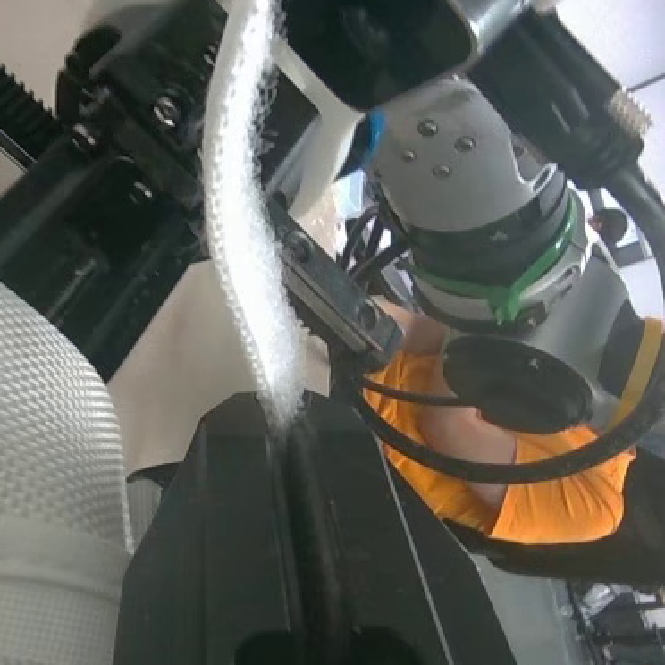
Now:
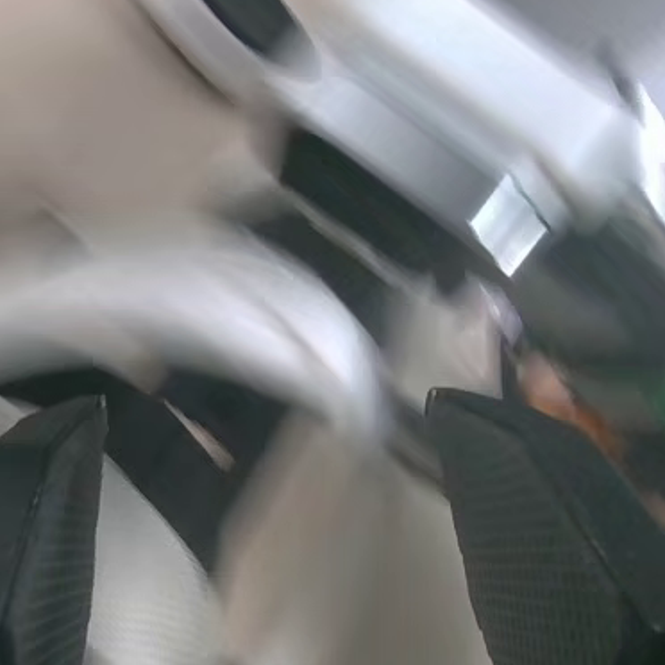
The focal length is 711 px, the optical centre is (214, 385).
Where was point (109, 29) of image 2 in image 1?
out of view
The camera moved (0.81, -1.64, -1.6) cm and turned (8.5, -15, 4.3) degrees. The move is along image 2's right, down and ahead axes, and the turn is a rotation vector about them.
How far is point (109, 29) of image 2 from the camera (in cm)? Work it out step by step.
Same point in image 1: out of view, so can't triangulate
Depth by eye ≈ 27.6 cm
